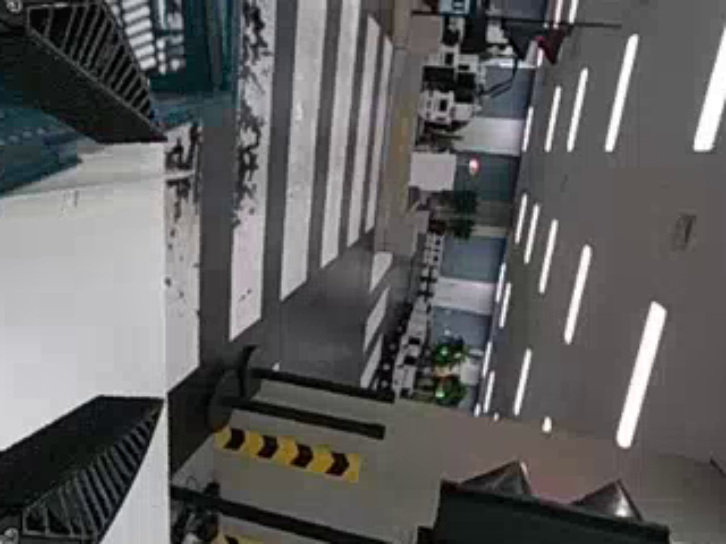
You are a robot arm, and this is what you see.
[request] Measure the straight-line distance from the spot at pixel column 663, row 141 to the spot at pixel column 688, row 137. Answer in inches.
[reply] It comes to 19.3in.
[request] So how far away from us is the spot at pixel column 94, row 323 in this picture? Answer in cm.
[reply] Roughly 48.9cm from the viewpoint.
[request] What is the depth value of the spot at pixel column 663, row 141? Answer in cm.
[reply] Estimated at 430.1cm.
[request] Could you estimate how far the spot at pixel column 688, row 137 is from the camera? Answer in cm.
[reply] Maybe 383.0cm.
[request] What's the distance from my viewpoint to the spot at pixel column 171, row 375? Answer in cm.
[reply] 206.7cm or so.
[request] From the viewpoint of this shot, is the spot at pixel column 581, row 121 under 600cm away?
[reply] No
